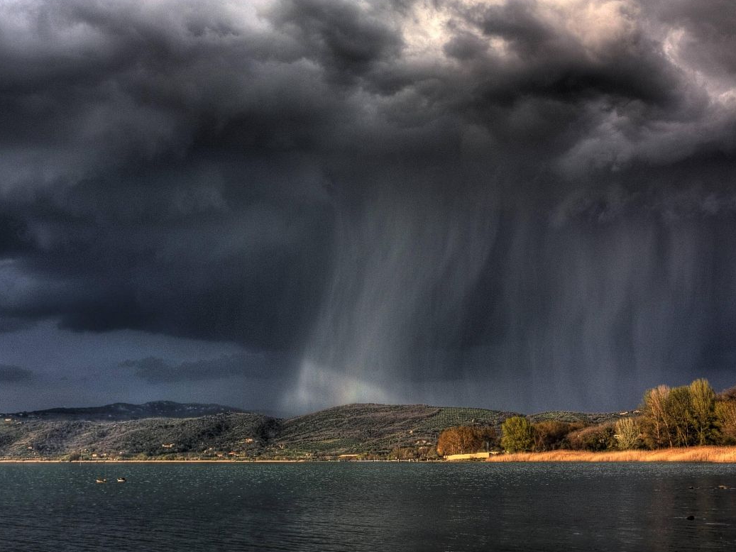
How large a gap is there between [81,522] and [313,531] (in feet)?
84.4

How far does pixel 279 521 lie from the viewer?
212 feet

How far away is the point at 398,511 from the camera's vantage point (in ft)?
232

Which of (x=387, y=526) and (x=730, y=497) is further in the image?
(x=730, y=497)

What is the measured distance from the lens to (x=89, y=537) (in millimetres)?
56008

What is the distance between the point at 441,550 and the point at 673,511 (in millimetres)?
27236

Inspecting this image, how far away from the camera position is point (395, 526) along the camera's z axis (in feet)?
192

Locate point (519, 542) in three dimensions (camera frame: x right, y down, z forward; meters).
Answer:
(10.26, 18.15, 47.84)

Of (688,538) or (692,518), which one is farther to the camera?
(692,518)

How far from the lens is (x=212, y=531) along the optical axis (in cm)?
5815

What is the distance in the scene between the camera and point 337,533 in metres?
54.9

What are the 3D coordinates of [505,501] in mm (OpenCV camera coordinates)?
(15502, 25476, 79353)

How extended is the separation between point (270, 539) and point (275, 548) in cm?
475

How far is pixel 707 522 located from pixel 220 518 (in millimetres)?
43047

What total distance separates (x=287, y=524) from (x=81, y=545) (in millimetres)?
17461

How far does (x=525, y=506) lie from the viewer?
72.6 meters

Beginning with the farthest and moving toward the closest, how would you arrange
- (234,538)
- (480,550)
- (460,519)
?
(460,519) > (234,538) > (480,550)

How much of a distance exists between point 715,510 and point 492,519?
18827 millimetres

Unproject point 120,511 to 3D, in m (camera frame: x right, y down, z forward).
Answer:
(-27.74, 26.48, 77.70)

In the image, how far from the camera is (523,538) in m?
49.8

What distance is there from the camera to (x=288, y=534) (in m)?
54.7

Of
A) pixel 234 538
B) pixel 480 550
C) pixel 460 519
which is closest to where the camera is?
pixel 480 550
